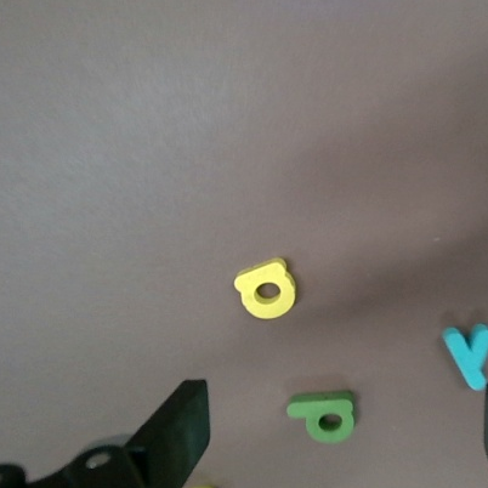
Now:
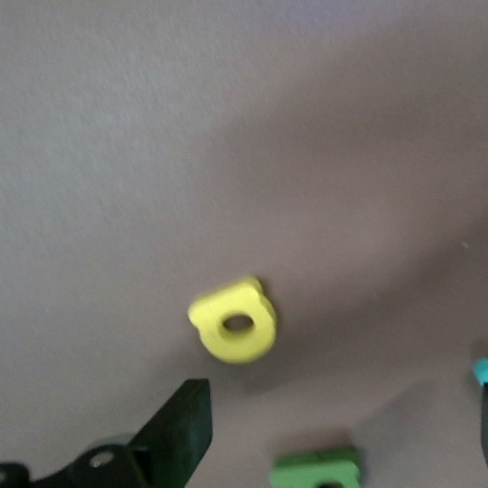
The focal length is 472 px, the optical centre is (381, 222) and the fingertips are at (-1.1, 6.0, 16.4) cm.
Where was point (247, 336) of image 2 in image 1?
[274, 299]
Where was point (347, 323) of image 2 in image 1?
[349, 294]
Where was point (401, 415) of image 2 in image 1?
[387, 368]
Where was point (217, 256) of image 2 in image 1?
[256, 241]
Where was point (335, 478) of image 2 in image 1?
[336, 413]
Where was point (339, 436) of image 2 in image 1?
[339, 380]
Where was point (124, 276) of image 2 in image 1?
[188, 252]
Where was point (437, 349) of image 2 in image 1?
[415, 317]
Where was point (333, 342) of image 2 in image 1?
[337, 308]
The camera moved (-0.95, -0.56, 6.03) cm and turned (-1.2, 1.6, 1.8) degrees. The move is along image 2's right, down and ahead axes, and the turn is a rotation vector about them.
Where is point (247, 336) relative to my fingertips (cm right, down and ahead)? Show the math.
Match in image 1: (274, 299)
Lens distortion: small
Corrected for the turn = (274, 299) rotated by (1.2, -1.6, -1.8) degrees = (263, 293)
Disparity in y = 293 − 336 = -43 px
Pixels from centre = 293 − 222 = 71 px
Depth = (focal length × move down − pixels from centre × move ahead) ÷ disparity = (472 × (-0.56) − 71 × 6.03) ÷ (-43) = (-264.32 − 428.13) ÷ (-43) = -692.45 ÷ (-43) = 16.1 cm
Right of the camera = (x − centre x) × depth ÷ focal length = (247 − 381) × 16.1 ÷ 472 = -4.6 cm
Down from the camera = (y − centre y) × depth ÷ focal length = (336 − 222) × 16.1 ÷ 472 = 3.9 cm
From the fingertips = (right, down, depth) − fingertips = (-4.6, 3.9, 16.1) − (-1.1, 6.0, 16.4) = (-3.5, -2.1, -0.3) cm
Between the fingers? no
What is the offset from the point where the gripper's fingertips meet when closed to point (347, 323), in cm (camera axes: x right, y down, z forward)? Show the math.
Match in image 1: (349, 294)
Lens distortion: small
Corrected for the turn = (349, 294) rotated by (1.2, -1.6, -1.8) degrees = (338, 285)
Disparity in y = 285 − 323 = -38 px
Pixels from centre = 285 − 222 = 63 px
Depth = (focal length × move down − pixels from centre × move ahead) ÷ disparity = (472 × (-0.56) − 63 × 6.03) ÷ (-38) = (-264.32 − 379.89) ÷ (-38) = -644.21 ÷ (-38) = 17.0 cm
Right of the camera = (x − centre x) × depth ÷ focal length = (347 − 381) × 17.0 ÷ 472 = -1.2 cm
Down from the camera = (y − centre y) × depth ÷ focal length = (323 − 222) × 17.0 ÷ 472 = 3.6 cm
From the fingertips = (right, down, depth) − fingertips = (-1.2, 3.6, 17.0) − (-1.1, 6.0, 16.4) = (-0.1, -2.4, 0.6) cm
Between the fingers? no
